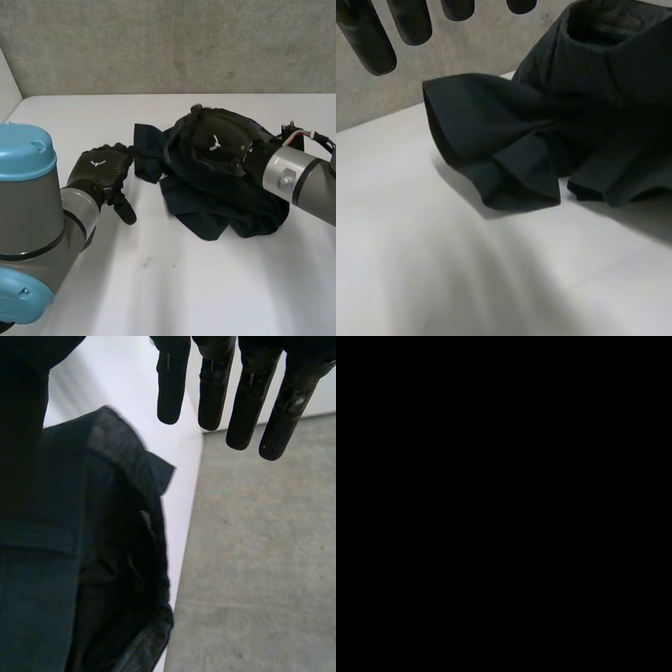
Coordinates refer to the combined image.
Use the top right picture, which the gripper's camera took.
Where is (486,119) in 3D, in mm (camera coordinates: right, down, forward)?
(-15, -42, 337)

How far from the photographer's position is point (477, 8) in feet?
2.265

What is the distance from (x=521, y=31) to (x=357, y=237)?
0.520 meters

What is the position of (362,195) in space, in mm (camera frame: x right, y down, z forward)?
(-148, 29, 426)

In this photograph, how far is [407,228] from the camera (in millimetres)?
343

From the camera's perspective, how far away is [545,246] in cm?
27.5

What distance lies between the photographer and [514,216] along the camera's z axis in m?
0.314

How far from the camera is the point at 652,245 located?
9.72 inches

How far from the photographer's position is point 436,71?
0.707 m

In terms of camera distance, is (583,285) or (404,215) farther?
(404,215)

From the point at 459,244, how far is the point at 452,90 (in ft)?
0.435

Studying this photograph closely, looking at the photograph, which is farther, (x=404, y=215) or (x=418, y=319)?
(x=404, y=215)

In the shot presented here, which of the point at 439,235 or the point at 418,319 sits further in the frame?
the point at 439,235

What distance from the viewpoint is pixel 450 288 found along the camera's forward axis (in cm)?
26.4

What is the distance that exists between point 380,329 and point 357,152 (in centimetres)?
35.3

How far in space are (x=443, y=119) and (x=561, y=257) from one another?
15.4 cm

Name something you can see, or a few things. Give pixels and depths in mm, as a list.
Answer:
- cloth [613, 109]: 308 mm

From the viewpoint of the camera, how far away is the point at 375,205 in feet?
1.299
